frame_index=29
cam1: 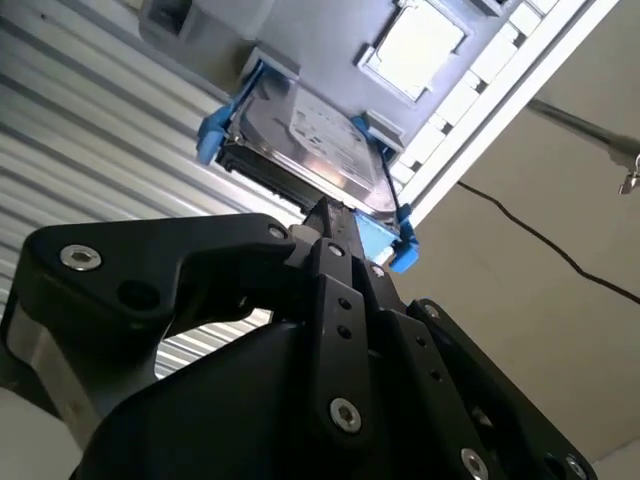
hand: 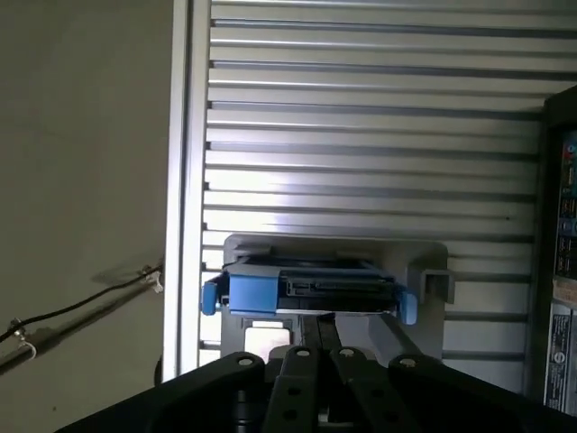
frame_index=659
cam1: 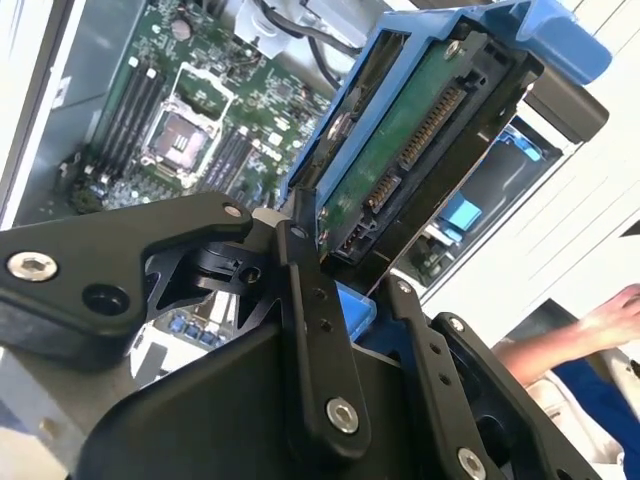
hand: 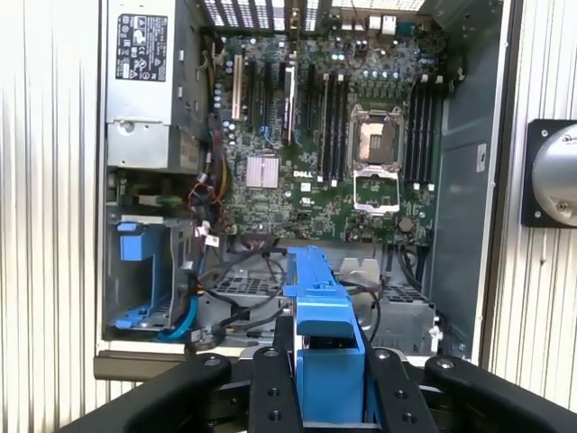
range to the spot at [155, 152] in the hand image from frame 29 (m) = 1.174
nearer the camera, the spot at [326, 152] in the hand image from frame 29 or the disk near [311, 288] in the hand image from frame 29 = disk near [311, 288] in the hand image from frame 29
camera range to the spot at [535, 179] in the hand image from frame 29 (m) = 0.342
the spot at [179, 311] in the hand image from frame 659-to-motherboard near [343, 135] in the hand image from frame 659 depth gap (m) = 0.102
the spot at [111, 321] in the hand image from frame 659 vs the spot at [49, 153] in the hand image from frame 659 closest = spot at [111, 321] in the hand image from frame 659
